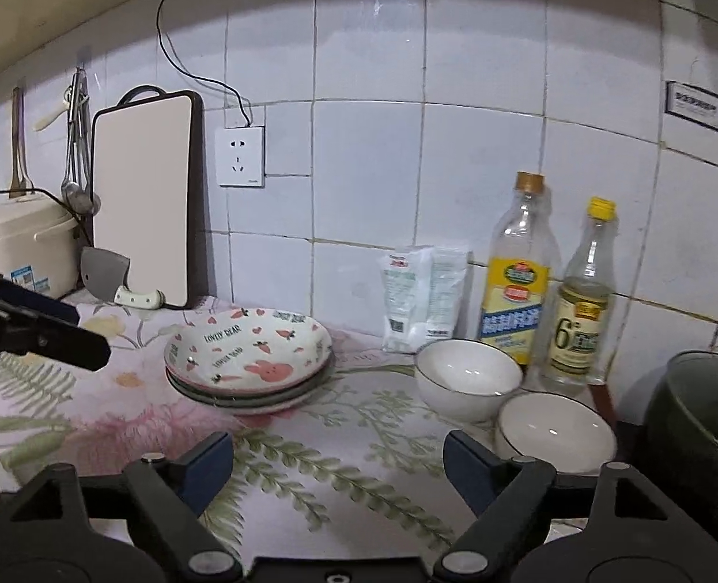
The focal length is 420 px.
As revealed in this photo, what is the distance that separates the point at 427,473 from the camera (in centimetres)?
37.3

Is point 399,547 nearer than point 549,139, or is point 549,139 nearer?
point 399,547

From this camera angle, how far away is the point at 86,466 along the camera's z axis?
0.339 metres

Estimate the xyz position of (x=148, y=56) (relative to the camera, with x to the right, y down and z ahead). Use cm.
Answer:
(-35.8, -43.0, 61.2)

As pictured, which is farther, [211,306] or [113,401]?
[211,306]

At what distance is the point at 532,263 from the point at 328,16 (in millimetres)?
420

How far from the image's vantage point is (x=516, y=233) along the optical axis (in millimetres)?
476

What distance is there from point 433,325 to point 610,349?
0.835 feet

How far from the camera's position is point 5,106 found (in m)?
0.800

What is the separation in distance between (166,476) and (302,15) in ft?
1.998

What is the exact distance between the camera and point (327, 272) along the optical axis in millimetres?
638

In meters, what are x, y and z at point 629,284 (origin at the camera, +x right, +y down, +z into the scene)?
(0.352, -0.019, 0.481)

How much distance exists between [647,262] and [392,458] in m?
0.404

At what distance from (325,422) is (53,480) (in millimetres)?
385

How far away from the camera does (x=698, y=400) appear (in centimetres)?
31.1

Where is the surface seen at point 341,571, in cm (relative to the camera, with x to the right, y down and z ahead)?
(-0.2, 4.1, 5.4)

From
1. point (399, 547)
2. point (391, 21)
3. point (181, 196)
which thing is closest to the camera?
point (399, 547)

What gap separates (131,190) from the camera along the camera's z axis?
0.674m

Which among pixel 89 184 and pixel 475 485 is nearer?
pixel 475 485

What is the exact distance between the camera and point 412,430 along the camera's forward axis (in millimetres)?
433

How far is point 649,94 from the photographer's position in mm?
396

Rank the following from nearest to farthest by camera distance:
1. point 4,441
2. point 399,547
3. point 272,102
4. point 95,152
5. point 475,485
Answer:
point 475,485
point 399,547
point 4,441
point 272,102
point 95,152

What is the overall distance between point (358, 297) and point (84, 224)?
1.914 ft
